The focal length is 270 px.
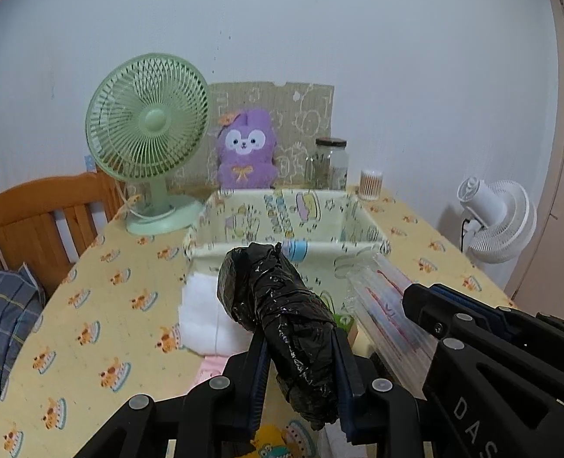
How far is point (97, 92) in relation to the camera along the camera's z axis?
29.0 centimetres

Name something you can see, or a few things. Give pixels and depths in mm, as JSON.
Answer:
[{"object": "pale printed fabric box", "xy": [364, 225], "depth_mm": 301}]

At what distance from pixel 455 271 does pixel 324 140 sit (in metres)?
0.397

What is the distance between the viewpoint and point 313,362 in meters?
0.088

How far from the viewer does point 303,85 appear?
2.026ft

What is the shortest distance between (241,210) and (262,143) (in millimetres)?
276

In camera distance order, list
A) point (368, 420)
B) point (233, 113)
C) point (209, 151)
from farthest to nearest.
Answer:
point (209, 151) → point (233, 113) → point (368, 420)

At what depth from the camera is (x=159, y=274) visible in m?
0.360

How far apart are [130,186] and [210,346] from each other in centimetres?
61.9

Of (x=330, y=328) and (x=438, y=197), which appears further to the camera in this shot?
(x=438, y=197)

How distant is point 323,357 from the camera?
90mm

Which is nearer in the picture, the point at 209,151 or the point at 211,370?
the point at 211,370

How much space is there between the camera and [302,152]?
697 mm

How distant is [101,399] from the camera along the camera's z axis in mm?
173

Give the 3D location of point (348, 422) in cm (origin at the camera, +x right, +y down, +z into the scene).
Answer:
(1.9, 5.5, 6.0)

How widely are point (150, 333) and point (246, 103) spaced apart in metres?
0.568

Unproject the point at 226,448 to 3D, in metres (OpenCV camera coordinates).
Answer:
(-0.041, 0.147, 0.134)

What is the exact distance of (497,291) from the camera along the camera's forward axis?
314 millimetres
